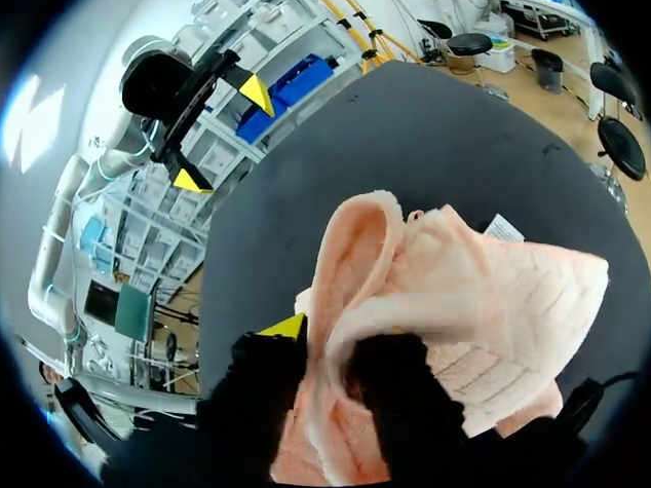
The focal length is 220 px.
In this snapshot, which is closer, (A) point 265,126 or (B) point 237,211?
(B) point 237,211

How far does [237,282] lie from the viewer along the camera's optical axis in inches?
14.53

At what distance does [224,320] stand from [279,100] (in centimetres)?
150.1

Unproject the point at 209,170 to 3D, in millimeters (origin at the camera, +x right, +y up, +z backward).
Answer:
(-1028, 648, -1645)

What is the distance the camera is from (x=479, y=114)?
17.8 cm

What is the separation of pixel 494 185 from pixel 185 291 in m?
3.661

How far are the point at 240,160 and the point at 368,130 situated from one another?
1.676 metres

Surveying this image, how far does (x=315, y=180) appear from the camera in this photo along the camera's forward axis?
32.8cm

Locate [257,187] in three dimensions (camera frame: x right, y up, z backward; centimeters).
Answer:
(-16.0, 13.1, -47.6)

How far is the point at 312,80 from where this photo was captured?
3.902 ft

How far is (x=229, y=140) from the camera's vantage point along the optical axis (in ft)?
4.845

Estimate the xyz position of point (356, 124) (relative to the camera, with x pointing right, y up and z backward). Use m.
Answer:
(0.052, 0.200, -0.322)

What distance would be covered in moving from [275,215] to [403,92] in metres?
0.308

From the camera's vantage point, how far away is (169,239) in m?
2.232

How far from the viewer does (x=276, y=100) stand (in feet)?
4.183

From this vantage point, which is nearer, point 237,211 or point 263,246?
point 263,246

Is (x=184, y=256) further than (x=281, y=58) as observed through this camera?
Yes

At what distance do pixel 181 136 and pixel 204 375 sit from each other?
0.437 meters

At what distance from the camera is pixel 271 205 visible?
1.282ft

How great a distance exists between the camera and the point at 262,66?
3.461ft

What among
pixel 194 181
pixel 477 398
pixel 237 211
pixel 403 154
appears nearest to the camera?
pixel 477 398

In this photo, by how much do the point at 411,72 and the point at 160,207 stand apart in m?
2.547

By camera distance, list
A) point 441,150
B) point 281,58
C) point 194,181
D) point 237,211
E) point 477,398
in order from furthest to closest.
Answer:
point 281,58 > point 237,211 > point 441,150 > point 194,181 > point 477,398
